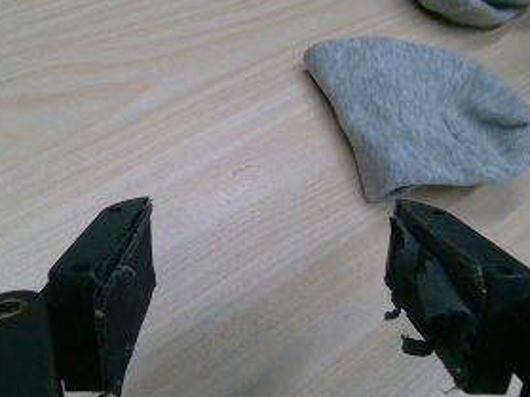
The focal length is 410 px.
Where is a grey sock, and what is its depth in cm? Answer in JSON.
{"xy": [439, 128], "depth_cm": 15.6}
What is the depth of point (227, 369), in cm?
11.8
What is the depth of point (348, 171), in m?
0.163
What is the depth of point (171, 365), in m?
0.117
